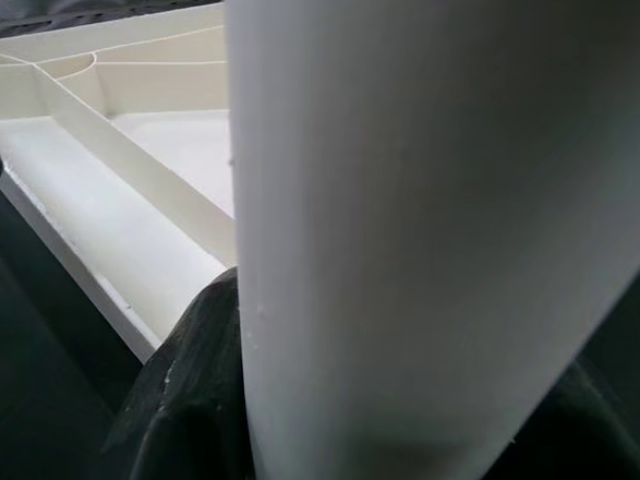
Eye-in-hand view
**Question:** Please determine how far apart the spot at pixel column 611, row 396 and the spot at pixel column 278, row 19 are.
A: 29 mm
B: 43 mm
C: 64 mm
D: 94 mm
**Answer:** C: 64 mm

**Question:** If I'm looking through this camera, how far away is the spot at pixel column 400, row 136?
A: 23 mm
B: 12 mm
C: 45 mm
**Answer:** C: 45 mm

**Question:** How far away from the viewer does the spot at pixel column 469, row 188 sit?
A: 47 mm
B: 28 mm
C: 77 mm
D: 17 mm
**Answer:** A: 47 mm

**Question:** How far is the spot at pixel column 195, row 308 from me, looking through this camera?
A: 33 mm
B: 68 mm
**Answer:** B: 68 mm

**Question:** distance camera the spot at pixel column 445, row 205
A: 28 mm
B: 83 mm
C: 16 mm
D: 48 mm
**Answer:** D: 48 mm

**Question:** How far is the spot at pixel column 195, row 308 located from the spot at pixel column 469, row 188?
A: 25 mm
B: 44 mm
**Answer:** B: 44 mm

